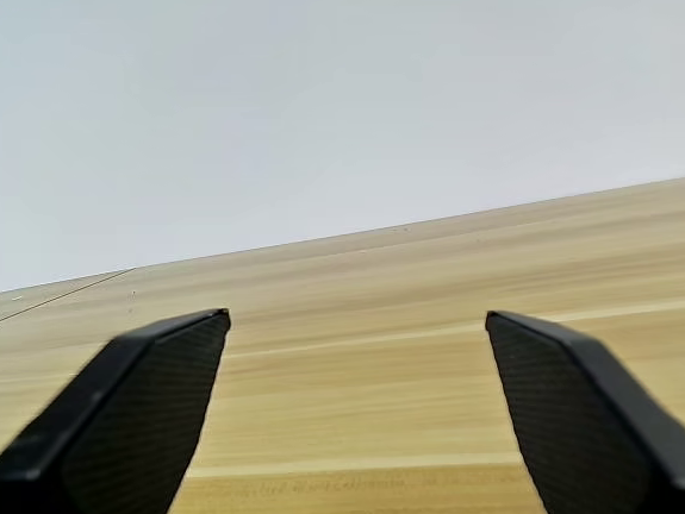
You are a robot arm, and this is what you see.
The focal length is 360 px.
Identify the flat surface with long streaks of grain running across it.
A wooden tabletop
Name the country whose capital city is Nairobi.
Nairobi is the capital city of Kenya.
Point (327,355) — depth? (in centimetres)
Depth: 26.6 cm.
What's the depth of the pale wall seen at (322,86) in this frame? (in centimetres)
Depth: 51.7 cm.
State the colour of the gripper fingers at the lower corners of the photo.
The gripper fingers are black.
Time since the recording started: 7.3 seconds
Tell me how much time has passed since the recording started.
7.3 seconds have passed since the recording started.
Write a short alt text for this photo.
Open gripper facing an empty surface
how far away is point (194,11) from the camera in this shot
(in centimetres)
Somewhere near 51.1 cm.
